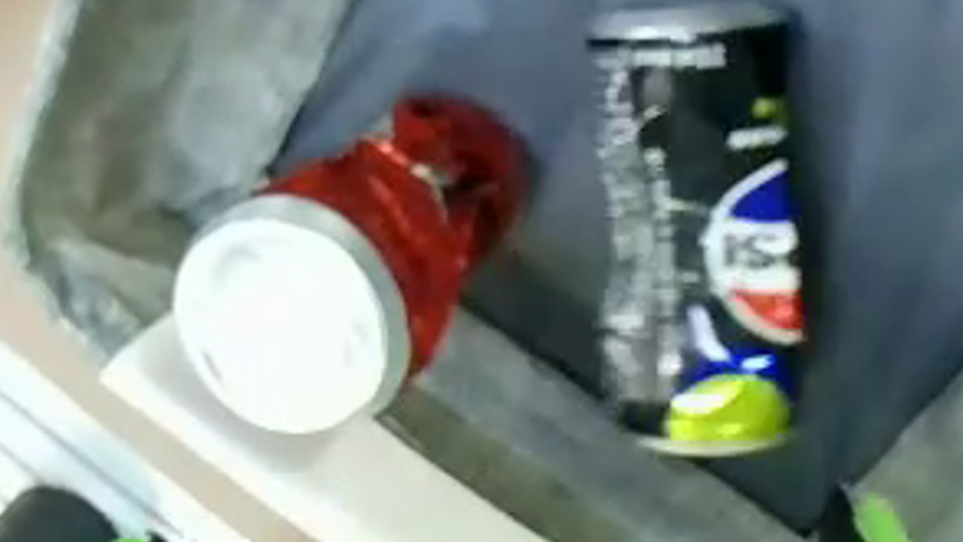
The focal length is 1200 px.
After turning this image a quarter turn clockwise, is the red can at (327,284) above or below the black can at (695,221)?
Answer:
Above
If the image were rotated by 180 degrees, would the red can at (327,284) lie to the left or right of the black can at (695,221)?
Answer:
Right
